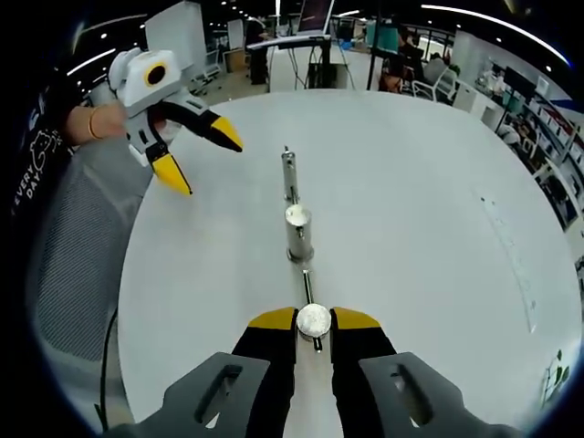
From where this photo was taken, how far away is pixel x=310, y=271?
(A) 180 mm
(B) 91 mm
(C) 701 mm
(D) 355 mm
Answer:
(A) 180 mm
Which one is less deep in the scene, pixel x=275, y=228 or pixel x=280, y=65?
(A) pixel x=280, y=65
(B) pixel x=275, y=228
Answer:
(B) pixel x=275, y=228
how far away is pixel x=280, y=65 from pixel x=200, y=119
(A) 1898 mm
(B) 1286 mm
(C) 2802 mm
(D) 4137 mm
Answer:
(A) 1898 mm
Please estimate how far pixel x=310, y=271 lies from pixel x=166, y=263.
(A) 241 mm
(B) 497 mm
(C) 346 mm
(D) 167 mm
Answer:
(D) 167 mm
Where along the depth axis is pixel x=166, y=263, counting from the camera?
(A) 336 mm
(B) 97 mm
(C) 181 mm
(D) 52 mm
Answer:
(C) 181 mm
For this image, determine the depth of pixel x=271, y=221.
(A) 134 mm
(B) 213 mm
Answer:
(B) 213 mm
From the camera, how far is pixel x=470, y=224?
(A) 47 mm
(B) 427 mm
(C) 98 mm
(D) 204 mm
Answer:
(D) 204 mm
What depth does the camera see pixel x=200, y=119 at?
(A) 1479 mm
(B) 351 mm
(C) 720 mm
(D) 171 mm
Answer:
(D) 171 mm
